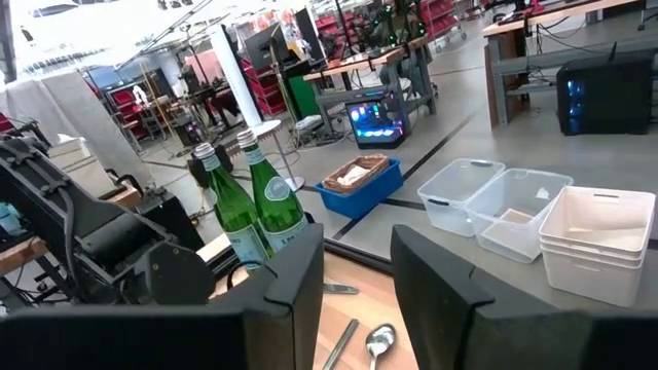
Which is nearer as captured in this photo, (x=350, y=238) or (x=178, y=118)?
(x=350, y=238)

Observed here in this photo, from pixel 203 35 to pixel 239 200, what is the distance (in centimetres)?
577.7

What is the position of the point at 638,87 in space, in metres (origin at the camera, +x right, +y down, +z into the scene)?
(2.035, -0.626, 2.160)

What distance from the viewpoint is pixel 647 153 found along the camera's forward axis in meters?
2.04

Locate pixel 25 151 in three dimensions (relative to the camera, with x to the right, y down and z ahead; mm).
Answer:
(-375, -40, 411)

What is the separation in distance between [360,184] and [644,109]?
1.95 m

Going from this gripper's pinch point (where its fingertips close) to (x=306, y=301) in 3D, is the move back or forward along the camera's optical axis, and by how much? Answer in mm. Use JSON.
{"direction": "back", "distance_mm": 39}

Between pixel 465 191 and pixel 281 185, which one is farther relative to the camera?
pixel 465 191

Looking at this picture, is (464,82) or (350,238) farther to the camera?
(464,82)

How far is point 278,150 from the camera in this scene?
168.03 inches

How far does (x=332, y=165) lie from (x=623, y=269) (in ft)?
8.39

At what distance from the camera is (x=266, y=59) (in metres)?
4.66

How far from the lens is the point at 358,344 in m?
0.47

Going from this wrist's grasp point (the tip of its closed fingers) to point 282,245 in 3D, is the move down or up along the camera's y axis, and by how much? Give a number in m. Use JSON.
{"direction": "down", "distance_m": 0.090}

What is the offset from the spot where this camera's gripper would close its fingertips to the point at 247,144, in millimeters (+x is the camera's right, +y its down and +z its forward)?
(-139, -82, 430)

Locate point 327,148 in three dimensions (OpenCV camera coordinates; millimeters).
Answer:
(4, -427, 4048)

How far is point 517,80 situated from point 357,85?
1659 millimetres

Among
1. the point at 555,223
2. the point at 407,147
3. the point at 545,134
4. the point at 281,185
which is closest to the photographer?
the point at 281,185

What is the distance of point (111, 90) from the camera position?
515.4cm

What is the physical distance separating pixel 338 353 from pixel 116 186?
1.81m

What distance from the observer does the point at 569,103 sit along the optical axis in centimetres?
245.4

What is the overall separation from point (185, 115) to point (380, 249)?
4627 mm

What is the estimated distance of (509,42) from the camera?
2.82 metres

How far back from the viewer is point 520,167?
239.2 cm

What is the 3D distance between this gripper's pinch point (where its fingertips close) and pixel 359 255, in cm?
53.3

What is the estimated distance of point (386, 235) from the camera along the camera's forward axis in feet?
7.08

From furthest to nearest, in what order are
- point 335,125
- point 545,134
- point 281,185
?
1. point 335,125
2. point 545,134
3. point 281,185
